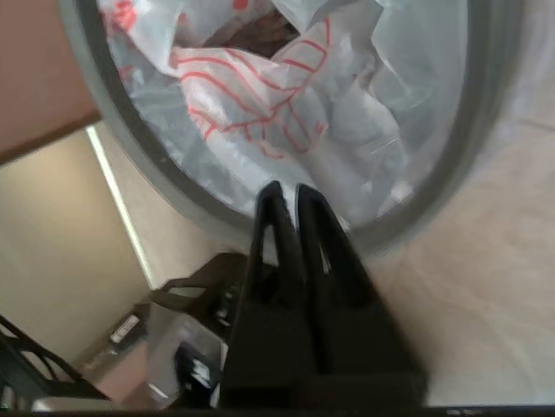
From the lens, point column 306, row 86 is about 25.9 cm away.
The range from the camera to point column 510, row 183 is 42.3 cm.
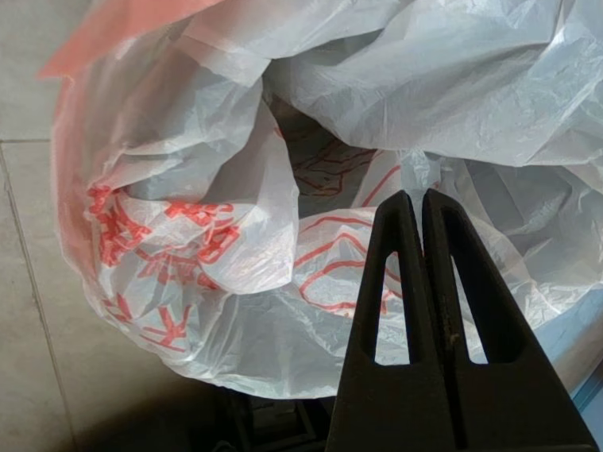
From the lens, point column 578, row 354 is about 111.3 cm away.
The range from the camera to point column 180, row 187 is 17.9 cm.
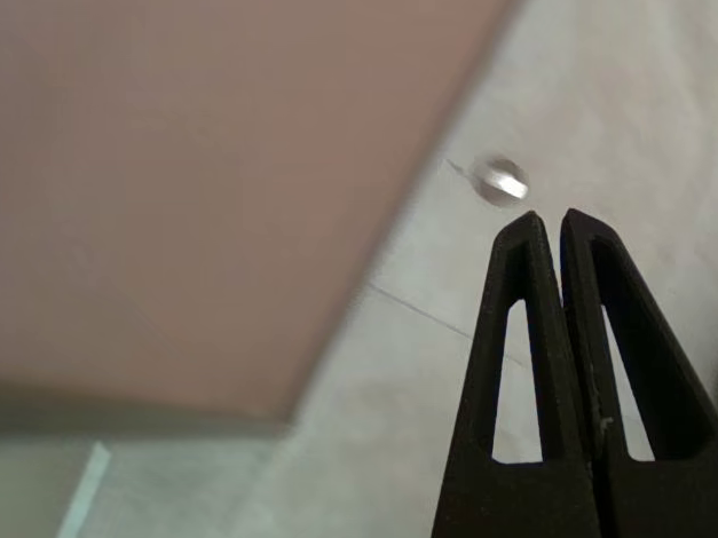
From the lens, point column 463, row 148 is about 89.0 cm away.
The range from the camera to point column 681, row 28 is 93.6 cm.
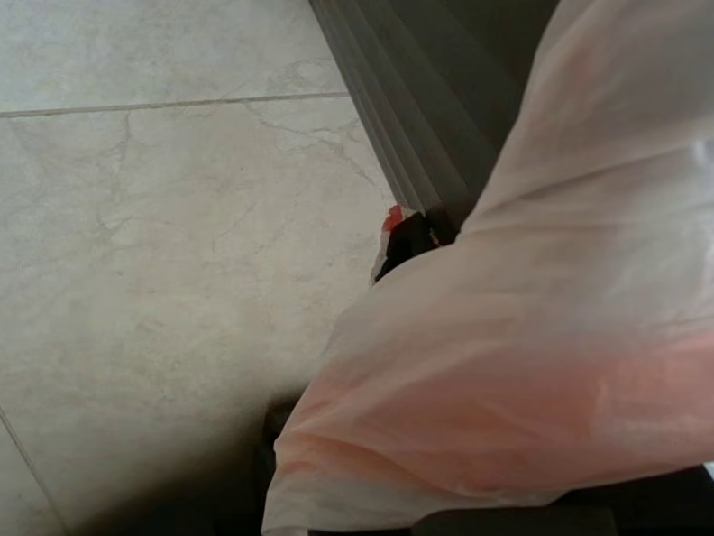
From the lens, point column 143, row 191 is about 35.2 cm away.
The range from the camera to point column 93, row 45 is 28.5 cm.
